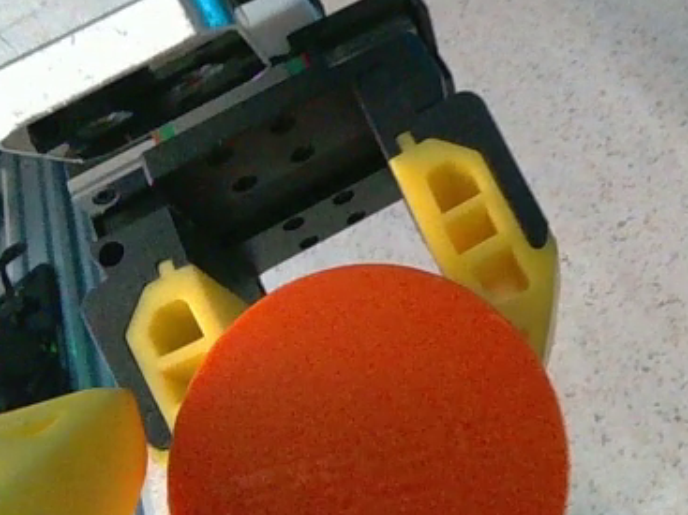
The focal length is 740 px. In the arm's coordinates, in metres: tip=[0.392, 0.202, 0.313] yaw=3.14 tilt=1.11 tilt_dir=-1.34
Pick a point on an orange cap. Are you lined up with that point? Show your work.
Orange cap: at (372, 435)
Going straight down, the gripper lands at: (458, 425)
Error right in the image: about -0.007 m
Error up in the image: about -0.003 m
Image right, in the arm's axes = (cos(yaw), sin(yaw)) = (cos(3.14), sin(3.14)) = (-1.000, 0.002)
Image up, in the arm's axes = (-sin(yaw), cos(yaw)) = (-0.002, -1.000)
Move = error right * image right + error up * image up = -0.007 * (-1.000, 0.002) + (-0.003) * (-0.002, -1.000) = (0.007, 0.003) m
Target = tip + move = (0.392, 0.202) + (0.007, 0.003) = (0.399, 0.205) m
Distance to move = sqrt(0.007^2 + 0.003^2) = 0.008 m
Lined up (within 0.02 m)? 0.008 < 0.02, so yes
